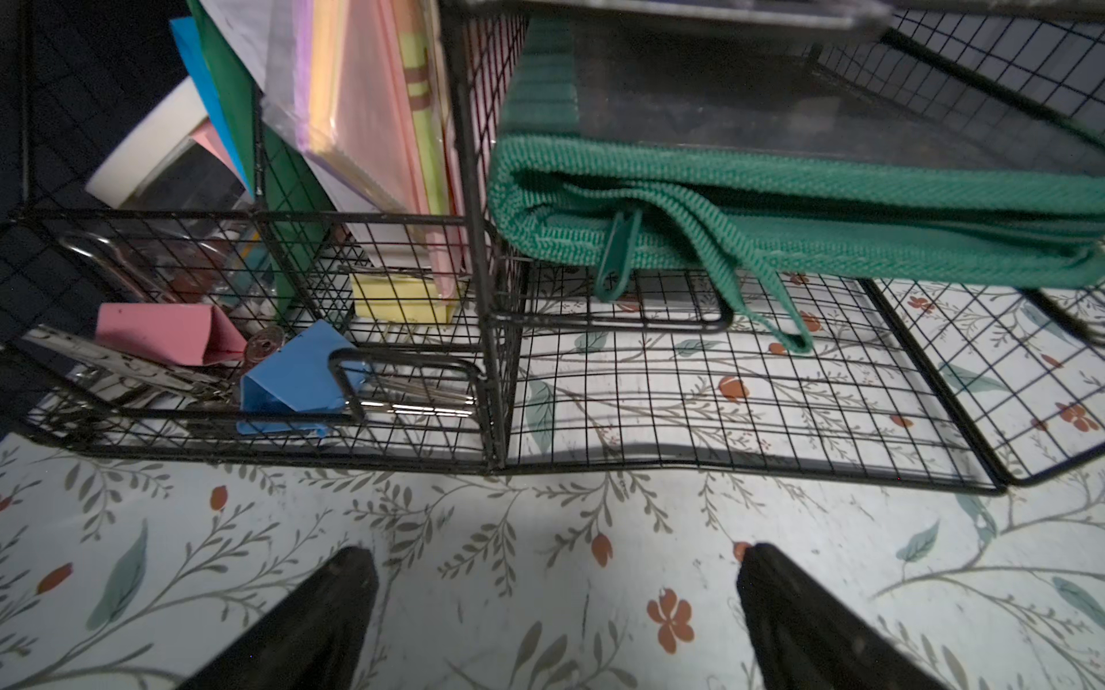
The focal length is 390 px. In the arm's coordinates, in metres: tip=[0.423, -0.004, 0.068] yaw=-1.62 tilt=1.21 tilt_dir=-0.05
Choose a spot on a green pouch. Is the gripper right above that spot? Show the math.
Green pouch: pixel (837, 180)
Going straight down, the gripper lands at: (549, 611)
Error right in the picture ≈ 0.067 m
Error up in the picture ≈ 0.062 m
Picture right, in the arm's axes = (cos(yaw), sin(yaw)) = (cos(-1.62), sin(-1.62)) = (-0.049, -0.999)
Picture up, in the arm's axes = (-sin(yaw), cos(yaw)) = (0.999, -0.049)
Move = error right × picture right + error up × picture up = 0.067 × (-0.049, -0.999) + 0.062 × (0.999, -0.049) = (0.059, -0.070) m
Target = tip + move = (0.423, -0.004) + (0.059, -0.070) = (0.482, -0.074) m
Distance to move = √(0.059² + (-0.070)²) = 0.092 m
Lined up (within 0.02 m)? 0.092 ≥ 0.02, so no
